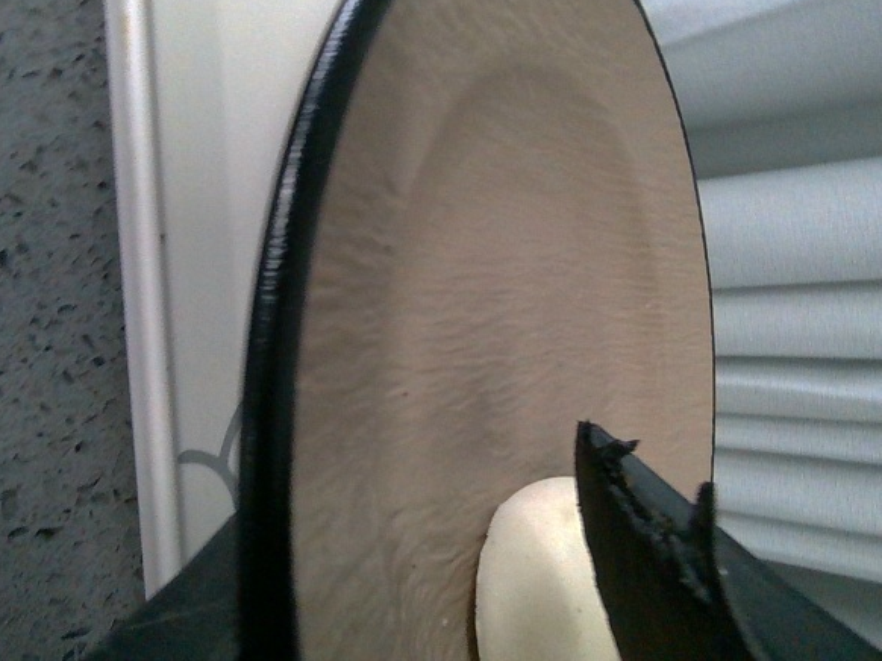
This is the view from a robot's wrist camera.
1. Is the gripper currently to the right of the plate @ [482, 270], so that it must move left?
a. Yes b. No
b
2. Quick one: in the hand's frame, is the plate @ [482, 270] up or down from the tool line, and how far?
1 cm up.
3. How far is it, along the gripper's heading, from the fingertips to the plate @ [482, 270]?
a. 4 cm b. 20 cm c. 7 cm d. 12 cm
a
